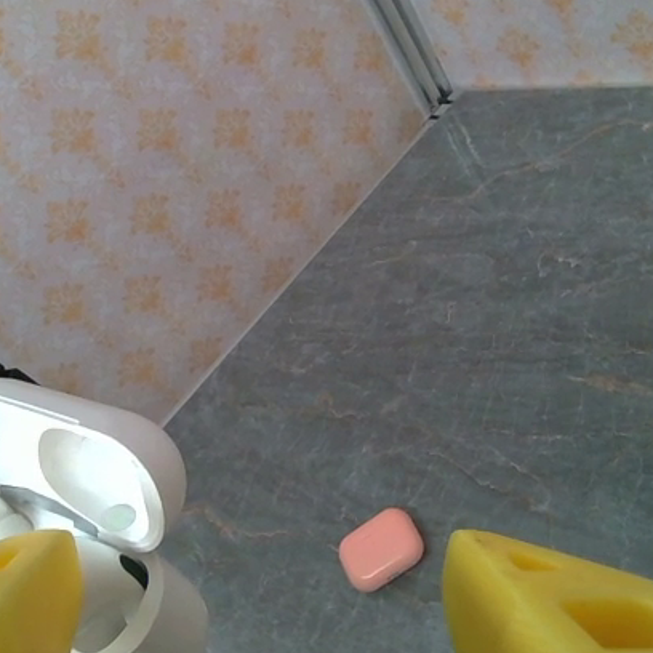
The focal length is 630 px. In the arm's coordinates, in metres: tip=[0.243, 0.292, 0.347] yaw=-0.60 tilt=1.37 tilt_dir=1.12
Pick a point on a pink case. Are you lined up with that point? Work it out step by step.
Pink case: at (381, 549)
Spot straight below the gripper: below the picture
Error right in the picture ≈ -0.110 m
Error up in the picture ≈ 0.183 m
Picture right, in the arm's axes = (cos(yaw), sin(yaw)) = (cos(-0.60), sin(-0.60)) = (0.825, -0.565)
Picture up, in the arm's axes = (-sin(yaw), cos(yaw)) = (0.565, 0.825)
Move = error right × picture right + error up × picture up = -0.110 × (0.825, -0.565) + 0.183 × (0.565, 0.825) = (0.013, 0.213) m
New position = tip + move = (0.243, 0.292) + (0.013, 0.213) = (0.256, 0.505) m
Distance to move = √(0.013² + 0.213²) = 0.213 m
Lined up (within 0.02 m)? 0.213 ≥ 0.02, so no
